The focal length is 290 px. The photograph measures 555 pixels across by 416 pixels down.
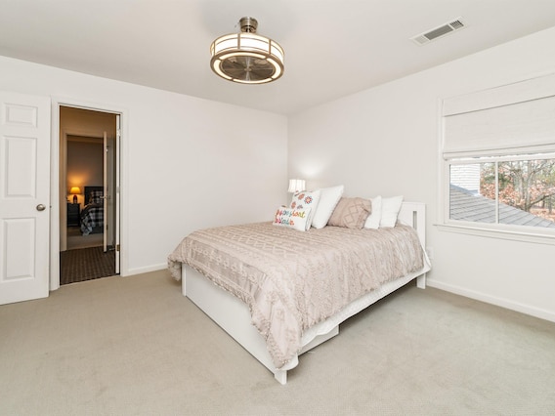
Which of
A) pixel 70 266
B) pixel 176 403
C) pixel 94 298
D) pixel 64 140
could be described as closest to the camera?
pixel 176 403

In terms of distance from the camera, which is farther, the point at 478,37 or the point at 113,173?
the point at 113,173

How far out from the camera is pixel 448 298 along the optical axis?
2.87m

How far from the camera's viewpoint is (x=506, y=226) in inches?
106

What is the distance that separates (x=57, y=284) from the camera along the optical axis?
3.18 m

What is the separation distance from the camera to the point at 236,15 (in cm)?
216

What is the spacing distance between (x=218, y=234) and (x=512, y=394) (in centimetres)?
234

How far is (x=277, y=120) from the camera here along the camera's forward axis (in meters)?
5.02

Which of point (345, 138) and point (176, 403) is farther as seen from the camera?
point (345, 138)

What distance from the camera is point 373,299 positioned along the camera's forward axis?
2.39m

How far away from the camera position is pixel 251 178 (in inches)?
187

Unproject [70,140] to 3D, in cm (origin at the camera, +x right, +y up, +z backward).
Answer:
(-517, 170, -722)

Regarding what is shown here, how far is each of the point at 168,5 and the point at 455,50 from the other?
2.56 m

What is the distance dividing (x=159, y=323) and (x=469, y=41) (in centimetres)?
365

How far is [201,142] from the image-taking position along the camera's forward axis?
4.17 meters

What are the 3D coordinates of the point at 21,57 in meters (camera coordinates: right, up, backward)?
(-2.56, 1.52, -2.90)

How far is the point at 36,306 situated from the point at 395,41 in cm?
412

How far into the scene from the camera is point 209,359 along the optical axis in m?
1.90

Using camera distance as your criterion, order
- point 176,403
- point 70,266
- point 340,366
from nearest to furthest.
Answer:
point 176,403 < point 340,366 < point 70,266

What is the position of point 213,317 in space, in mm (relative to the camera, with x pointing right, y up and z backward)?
(-538, -930, -2420)

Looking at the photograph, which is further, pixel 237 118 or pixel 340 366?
pixel 237 118

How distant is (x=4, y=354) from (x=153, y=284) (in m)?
1.44

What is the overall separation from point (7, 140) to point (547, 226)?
500 centimetres
